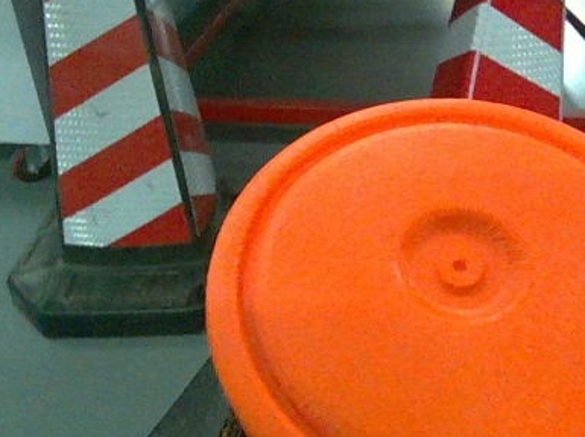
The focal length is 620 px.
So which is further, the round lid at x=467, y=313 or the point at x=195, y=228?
the point at x=195, y=228

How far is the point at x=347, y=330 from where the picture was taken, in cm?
6.2 cm

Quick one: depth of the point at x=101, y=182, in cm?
87.4 cm

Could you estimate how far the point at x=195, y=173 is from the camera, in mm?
923 mm

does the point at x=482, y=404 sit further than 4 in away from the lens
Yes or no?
no

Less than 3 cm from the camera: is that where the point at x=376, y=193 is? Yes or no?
no

